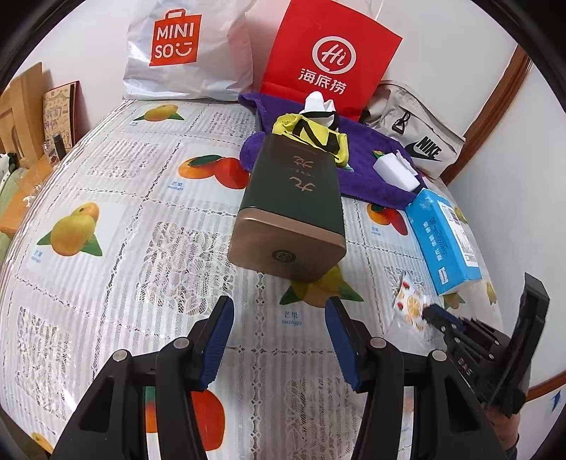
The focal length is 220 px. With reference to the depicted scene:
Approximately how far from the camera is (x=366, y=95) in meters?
0.35

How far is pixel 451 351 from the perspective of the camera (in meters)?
0.14

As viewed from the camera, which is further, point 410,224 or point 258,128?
point 410,224

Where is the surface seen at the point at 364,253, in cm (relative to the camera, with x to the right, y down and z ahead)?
(9.7, 0.9, 23.7)

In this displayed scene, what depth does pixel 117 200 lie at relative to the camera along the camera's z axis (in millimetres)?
170

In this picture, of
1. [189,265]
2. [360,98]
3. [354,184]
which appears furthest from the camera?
[360,98]

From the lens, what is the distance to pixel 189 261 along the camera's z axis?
166 mm

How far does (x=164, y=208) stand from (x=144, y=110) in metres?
0.24

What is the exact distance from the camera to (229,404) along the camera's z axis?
11.9 centimetres

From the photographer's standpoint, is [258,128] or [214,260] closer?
[214,260]

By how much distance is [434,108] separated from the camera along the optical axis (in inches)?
17.62

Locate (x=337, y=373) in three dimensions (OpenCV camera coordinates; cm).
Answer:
(4.8, 10.6, 15.4)

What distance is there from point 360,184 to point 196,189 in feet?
0.65

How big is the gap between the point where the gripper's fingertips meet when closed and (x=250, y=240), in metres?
0.05

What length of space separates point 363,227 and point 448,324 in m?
0.16

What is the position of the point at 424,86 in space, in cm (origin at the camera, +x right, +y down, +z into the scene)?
(41.9, -46.1, 39.3)

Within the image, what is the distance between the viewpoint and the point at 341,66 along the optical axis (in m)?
0.30

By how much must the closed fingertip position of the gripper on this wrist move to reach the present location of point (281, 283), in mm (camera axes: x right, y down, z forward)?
(2, -2, 54)

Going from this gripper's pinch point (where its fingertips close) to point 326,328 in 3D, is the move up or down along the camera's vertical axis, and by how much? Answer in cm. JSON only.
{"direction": "down", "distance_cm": 3.6}

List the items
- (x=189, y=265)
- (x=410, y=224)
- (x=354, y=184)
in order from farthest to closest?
(x=410, y=224), (x=354, y=184), (x=189, y=265)

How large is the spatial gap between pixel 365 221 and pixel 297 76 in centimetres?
31.3

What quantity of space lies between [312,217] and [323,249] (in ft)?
0.08

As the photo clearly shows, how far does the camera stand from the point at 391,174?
32.4 centimetres

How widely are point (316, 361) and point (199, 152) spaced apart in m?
0.26

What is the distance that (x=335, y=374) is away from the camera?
153 mm

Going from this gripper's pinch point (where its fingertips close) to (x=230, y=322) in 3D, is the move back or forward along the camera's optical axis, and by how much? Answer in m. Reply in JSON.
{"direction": "back", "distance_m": 0.021}

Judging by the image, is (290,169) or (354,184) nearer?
(290,169)
